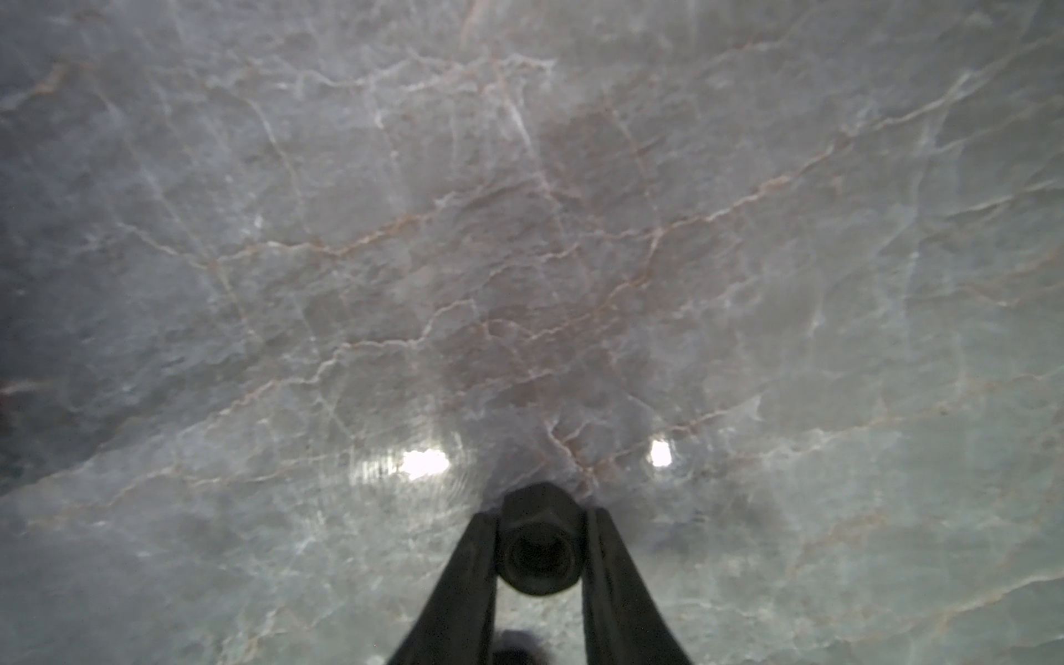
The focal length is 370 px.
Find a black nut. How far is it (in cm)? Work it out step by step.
Position in the image: (541, 520)
Endpoints: (498, 537), (584, 540)
Size in pixels = sqrt((584 - 498)^2 + (540 - 537)^2) = 86 px
True size ≈ 1.9 cm
Depth = focal length * true size / size in pixels = 370 * 1.9 / 86 = 8.2 cm
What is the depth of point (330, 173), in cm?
7.7
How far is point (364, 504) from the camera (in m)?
0.095
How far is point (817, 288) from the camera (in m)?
0.080
